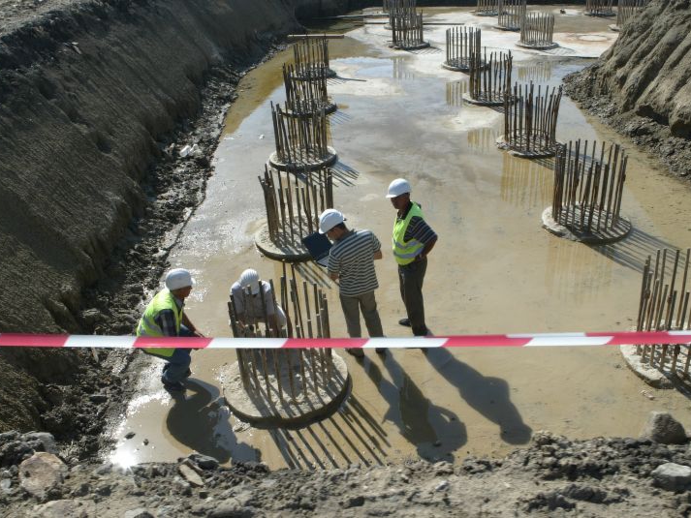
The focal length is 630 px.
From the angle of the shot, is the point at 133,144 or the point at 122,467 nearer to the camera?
the point at 122,467

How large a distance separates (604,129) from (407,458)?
343 inches

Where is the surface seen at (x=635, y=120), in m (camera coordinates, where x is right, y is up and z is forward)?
(5.11, 2.45, 11.04)

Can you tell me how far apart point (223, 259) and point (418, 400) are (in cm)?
349

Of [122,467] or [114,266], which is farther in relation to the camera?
[114,266]

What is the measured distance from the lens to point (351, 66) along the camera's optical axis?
16.6 m

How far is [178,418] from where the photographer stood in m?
5.50

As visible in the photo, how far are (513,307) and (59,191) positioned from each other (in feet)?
18.3

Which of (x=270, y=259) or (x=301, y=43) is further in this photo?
(x=301, y=43)

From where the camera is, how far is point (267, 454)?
199 inches

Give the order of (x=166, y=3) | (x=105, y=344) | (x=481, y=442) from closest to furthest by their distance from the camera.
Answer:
(x=105, y=344) → (x=481, y=442) → (x=166, y=3)

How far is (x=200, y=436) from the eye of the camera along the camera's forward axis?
530 cm

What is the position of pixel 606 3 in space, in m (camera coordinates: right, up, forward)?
(9.34, 9.17, 22.45)

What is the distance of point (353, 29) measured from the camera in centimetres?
2175

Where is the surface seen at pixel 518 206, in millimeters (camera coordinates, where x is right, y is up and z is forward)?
(2388, 724, 8694)

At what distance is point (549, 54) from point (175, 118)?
32.9ft

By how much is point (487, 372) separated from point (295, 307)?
190 centimetres

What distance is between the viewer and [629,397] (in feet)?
17.4

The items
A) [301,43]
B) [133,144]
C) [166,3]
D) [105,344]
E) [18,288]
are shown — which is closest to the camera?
[105,344]

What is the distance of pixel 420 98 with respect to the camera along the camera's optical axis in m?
13.6

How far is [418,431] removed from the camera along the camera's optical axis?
17.0 feet

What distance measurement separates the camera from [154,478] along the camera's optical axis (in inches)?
162

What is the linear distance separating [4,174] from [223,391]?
3.90 m
